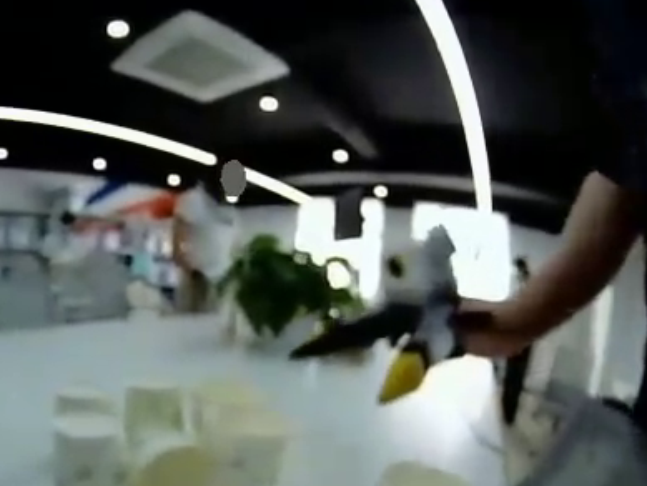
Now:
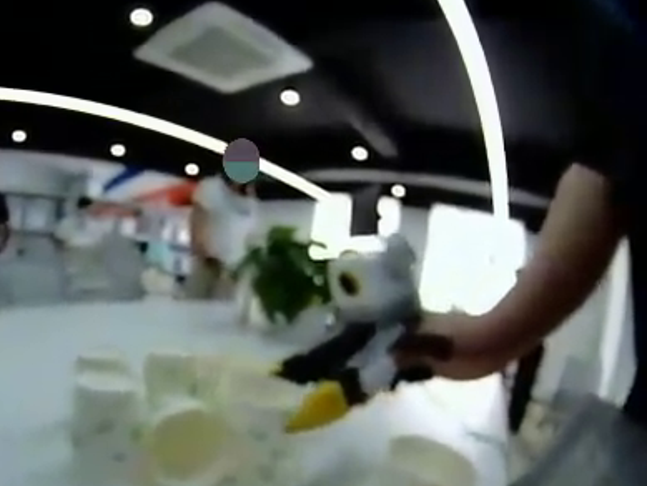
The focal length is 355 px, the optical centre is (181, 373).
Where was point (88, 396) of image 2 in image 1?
[67, 442]
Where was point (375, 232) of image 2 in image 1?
[359, 234]
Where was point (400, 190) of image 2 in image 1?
[382, 190]
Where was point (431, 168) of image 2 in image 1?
[413, 167]
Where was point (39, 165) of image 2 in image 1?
[21, 182]
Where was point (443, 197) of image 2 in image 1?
[425, 194]
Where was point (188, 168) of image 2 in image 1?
[170, 179]
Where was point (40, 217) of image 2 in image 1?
[24, 234]
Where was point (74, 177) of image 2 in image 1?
[56, 193]
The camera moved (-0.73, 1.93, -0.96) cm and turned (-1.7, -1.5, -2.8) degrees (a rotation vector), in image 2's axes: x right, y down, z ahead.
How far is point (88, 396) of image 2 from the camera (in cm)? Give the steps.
Match in image 1: (67, 442)
Lens distortion: small
Corrected for the turn = (67, 442) rotated by (1.7, 1.5, 2.8) degrees = (75, 425)
Disparity in y = 425 − 396 = 29 px
Pixels from centre = 425 − 373 = 52 px
Depth = (focal length × move down − pixels from centre × move ahead) / disparity = (355 × 1.93 − 52 × (-0.96)) / 29 = (685.15 − (-49.92)) / 29 = 735.07 / 29 = 25.3 cm
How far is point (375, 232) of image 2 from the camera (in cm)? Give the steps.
Match in image 1: (359, 234)
Lens distortion: too large to triangulate
Depth by eye ≈ 190.2 cm
